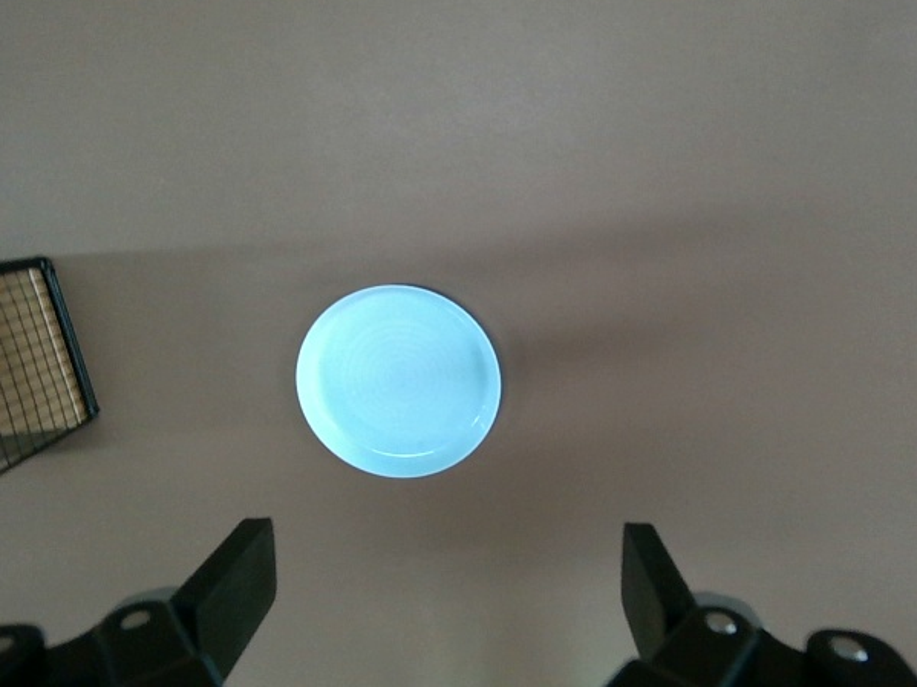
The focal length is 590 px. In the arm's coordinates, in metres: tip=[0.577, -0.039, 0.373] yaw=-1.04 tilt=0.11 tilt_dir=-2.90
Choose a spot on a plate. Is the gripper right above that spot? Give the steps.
Plate: at (395, 366)
Going straight down, the gripper lands at: (490, 294)
Error right in the picture ≈ -0.089 m
Error up in the picture ≈ -0.066 m
Picture right, in the arm's axes = (cos(yaw), sin(yaw)) = (cos(-1.04), sin(-1.04)) = (0.506, -0.862)
Picture up, in the arm's axes = (-sin(yaw), cos(yaw)) = (0.862, 0.506)
Move = error right × picture right + error up × picture up = -0.089 × (0.506, -0.862) + (-0.066) × (0.862, 0.506) = (-0.102, 0.043) m
New position = tip + move = (0.577, -0.039) + (-0.102, 0.043) = (0.475, 0.004) m
Distance to move = √((-0.102)² + 0.043²) = 0.111 m
Lined up (within 0.02 m)? 0.111 ≥ 0.02, so no
